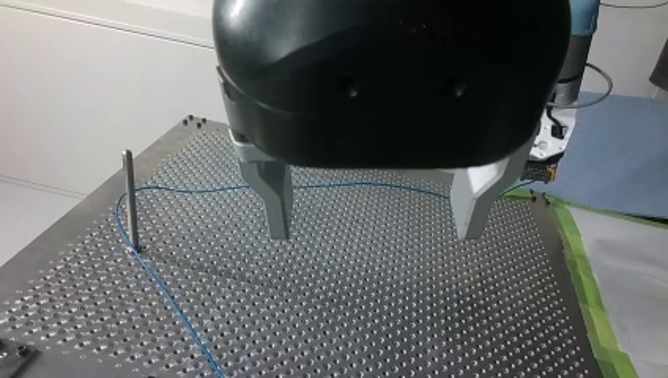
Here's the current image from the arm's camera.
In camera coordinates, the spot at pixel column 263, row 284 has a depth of 66.4 centimeters.
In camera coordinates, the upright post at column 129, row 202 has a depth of 63.1 centimeters.
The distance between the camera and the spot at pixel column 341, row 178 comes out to 95.7 centimeters.
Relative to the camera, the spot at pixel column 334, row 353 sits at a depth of 58.3 centimeters.
